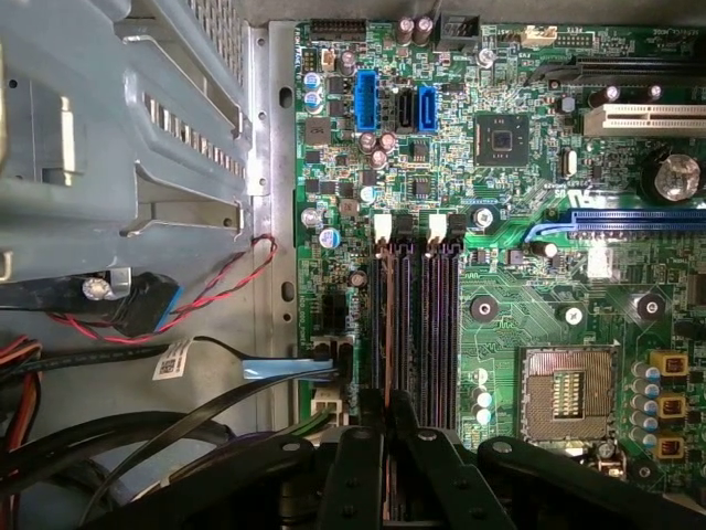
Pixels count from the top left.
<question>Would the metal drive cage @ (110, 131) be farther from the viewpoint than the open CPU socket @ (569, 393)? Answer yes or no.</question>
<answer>no</answer>
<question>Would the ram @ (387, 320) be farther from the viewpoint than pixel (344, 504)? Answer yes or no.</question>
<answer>yes</answer>
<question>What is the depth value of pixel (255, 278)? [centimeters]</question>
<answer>19.5</answer>
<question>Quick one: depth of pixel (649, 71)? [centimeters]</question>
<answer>17.4</answer>
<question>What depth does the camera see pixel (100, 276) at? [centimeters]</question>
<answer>12.2</answer>
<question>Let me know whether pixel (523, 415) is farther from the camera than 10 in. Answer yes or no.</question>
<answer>no</answer>
